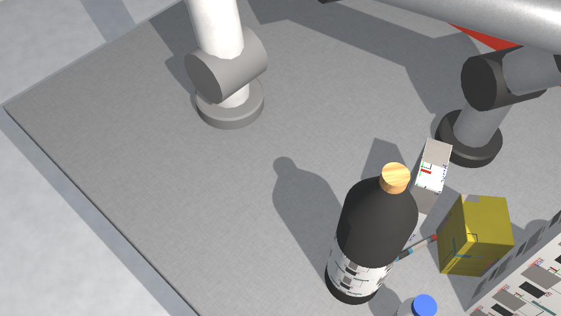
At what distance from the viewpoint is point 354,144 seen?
901mm

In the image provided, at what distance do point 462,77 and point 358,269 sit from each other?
38.0 cm

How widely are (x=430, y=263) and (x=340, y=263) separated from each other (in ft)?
0.70

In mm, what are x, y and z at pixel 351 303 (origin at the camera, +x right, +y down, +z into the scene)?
(108, 223, 729)

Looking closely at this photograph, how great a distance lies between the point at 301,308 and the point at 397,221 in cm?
27.5

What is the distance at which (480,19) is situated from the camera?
604 mm

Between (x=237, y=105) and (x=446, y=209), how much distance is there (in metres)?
0.42

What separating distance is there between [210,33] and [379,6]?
0.53m

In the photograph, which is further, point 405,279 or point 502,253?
point 405,279

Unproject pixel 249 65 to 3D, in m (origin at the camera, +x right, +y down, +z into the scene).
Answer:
(-0.054, -0.160, 0.827)

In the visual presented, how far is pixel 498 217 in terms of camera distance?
67.9cm

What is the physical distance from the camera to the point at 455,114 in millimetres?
901

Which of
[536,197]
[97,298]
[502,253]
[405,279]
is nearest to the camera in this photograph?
[502,253]

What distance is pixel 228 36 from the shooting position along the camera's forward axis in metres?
0.77

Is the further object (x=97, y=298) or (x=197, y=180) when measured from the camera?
(x=97, y=298)

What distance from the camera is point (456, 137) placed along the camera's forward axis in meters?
0.87

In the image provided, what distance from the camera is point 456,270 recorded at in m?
0.75

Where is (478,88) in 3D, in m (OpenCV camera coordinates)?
(0.312, -0.110, 0.750)

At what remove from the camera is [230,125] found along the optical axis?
2.942 feet

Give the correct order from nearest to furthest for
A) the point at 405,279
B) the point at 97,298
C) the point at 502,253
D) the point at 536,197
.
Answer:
the point at 502,253, the point at 405,279, the point at 536,197, the point at 97,298

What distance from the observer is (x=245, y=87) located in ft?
2.88

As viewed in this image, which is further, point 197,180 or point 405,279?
point 197,180

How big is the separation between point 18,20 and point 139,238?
193.8 cm
